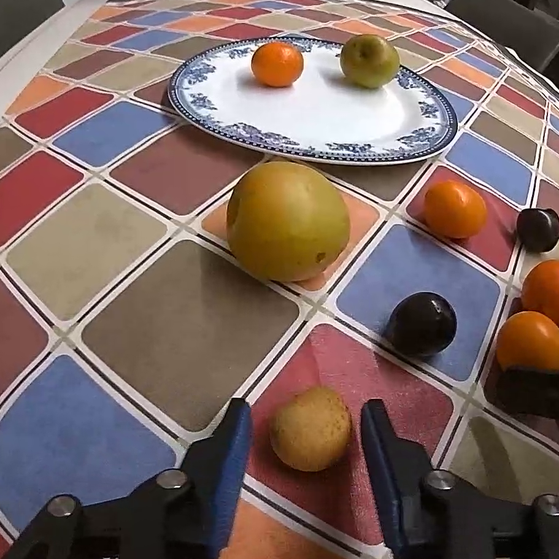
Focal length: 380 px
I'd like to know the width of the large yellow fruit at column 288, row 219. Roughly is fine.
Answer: 47 mm or so.
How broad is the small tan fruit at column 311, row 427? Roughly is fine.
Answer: I'd estimate 27 mm.
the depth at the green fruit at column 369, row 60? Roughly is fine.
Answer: The depth is 243 mm.
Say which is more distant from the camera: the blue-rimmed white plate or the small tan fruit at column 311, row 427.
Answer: The blue-rimmed white plate sits farther back.
